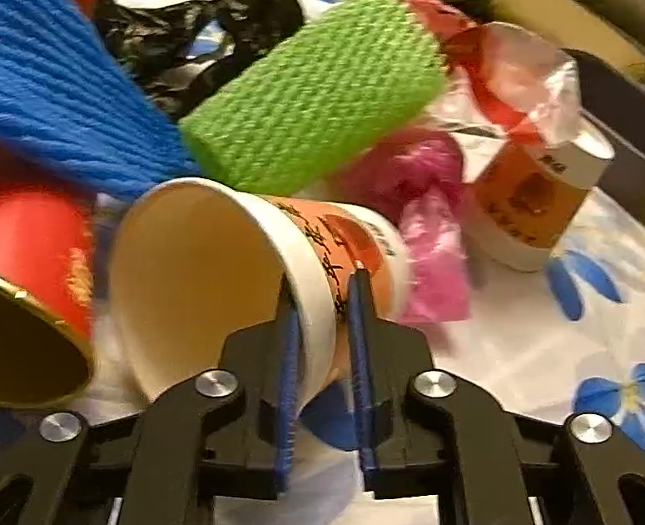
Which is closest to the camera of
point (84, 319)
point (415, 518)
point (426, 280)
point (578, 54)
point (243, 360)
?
point (243, 360)

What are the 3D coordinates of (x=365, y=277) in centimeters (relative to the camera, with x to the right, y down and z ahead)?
(1.0, 0.3, 11.9)

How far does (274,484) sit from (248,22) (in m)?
0.195

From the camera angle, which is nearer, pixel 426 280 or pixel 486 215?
pixel 426 280

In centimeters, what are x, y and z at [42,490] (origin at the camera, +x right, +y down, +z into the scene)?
(-3.8, 3.4, 5.8)

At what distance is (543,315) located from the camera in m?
0.262

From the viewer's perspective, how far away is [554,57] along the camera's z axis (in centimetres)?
21.8

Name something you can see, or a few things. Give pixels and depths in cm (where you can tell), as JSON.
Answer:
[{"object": "black bag", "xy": [198, 32], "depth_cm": 27.7}, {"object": "blue foam net", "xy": [32, 75]}, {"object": "white paper cup", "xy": [240, 275], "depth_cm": 15.7}]

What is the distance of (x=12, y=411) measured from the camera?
5.27 inches

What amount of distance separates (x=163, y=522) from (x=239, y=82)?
0.571 feet

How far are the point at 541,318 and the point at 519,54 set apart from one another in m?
0.140

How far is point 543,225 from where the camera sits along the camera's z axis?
265mm

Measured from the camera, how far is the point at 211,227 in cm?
14.9

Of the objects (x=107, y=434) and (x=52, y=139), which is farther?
(x=52, y=139)

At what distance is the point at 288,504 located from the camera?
151 mm

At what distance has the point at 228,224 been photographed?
5.90 inches

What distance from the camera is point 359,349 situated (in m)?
0.096

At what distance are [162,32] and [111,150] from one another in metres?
0.153
